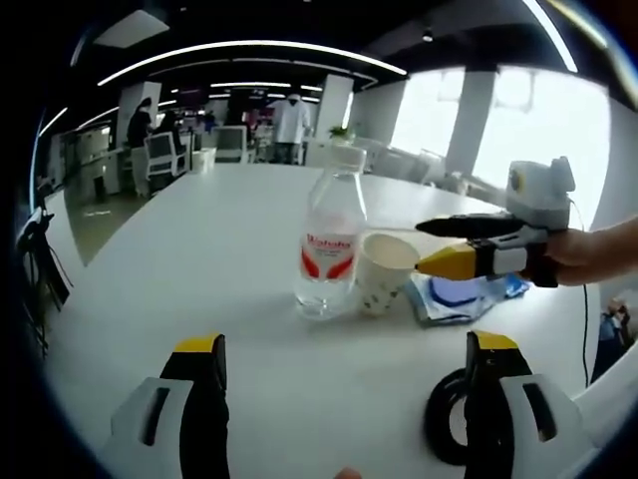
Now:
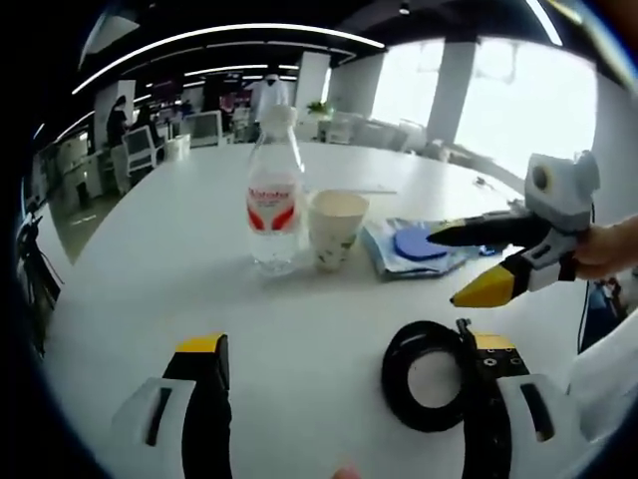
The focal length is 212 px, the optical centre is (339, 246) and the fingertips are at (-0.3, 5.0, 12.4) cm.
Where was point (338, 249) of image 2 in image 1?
[386, 298]
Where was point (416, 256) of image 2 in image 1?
[451, 302]
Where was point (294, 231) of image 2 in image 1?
[347, 279]
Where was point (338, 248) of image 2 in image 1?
[386, 297]
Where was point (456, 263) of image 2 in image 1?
[485, 308]
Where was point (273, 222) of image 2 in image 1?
[329, 271]
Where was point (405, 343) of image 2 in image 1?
[447, 388]
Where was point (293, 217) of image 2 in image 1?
[350, 267]
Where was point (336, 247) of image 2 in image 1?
[384, 295]
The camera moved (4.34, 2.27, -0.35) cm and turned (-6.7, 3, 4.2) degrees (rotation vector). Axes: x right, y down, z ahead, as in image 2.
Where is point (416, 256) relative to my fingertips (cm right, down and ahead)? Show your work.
In image 1: (451, 302)
Lens distortion: too large to triangulate
Depth ~ 28.8 cm
Right of the camera ~ 10.9 cm
Down from the camera ~ 1.5 cm
Offset = (right, down, depth) - fingertips = (10.9, 1.5, 28.8) - (-0.3, 5.0, 12.4) = (11.2, -3.5, 16.4) cm
Between the fingers? no
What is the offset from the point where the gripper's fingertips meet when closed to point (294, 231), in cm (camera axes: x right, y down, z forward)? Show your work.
In image 1: (347, 279)
Lens distortion: small
With the camera's turn undone = (347, 279) rotated by (6.7, -3, -4.2) degrees = (337, 254)
Parallax in x = 337 - 294 = 43 px
Pixels from centre = 337 - 339 = -2 px
Depth = (focal length * move right - pixels from centre * move ahead) / parallax = (212 * 4.34 - (-2) * (-0.35)) / 43 = (920.08 - 0.7) / 43 = 919.38 / 43 = 21.4 cm
Right of the camera ~ -4.7 cm
Down from the camera ~ -1.6 cm
Offset = (right, down, depth) - fingertips = (-4.7, -1.6, 21.4) - (-0.3, 5.0, 12.4) = (-4.4, -6.6, 9.0) cm
Between the fingers? no
